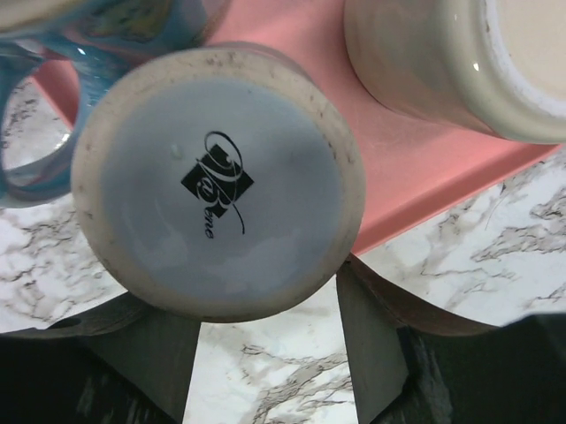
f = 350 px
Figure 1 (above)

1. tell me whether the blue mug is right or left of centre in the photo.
left
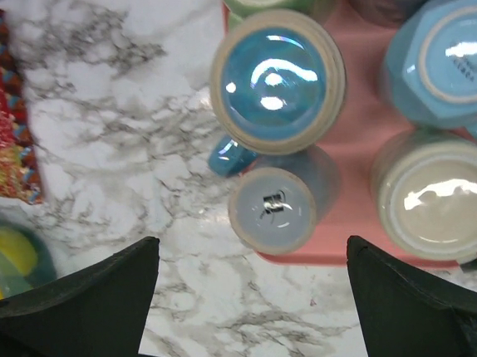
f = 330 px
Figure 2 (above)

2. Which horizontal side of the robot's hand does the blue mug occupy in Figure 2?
right
